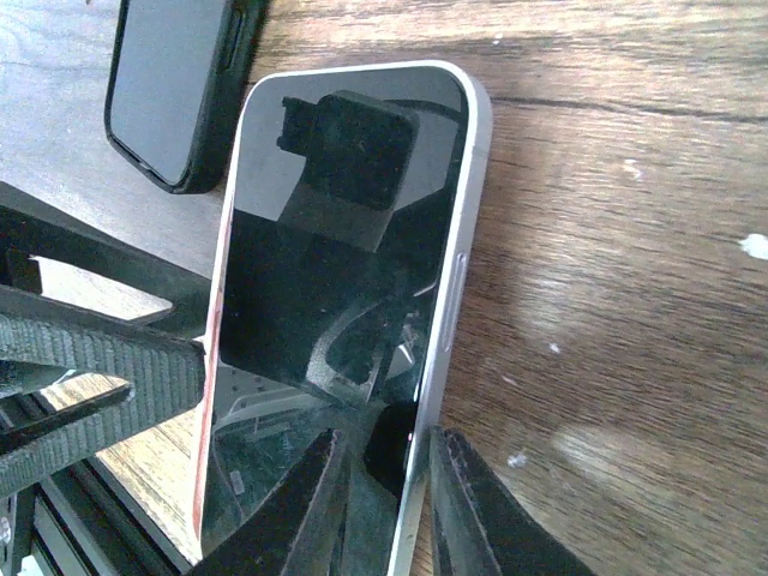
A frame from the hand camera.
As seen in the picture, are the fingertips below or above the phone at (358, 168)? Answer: below
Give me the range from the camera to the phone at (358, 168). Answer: approximately 3.8 inches
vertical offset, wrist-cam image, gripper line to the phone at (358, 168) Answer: 2.1 inches up
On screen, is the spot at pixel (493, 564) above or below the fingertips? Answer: below
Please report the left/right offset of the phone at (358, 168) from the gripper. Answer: 0.3 inches left
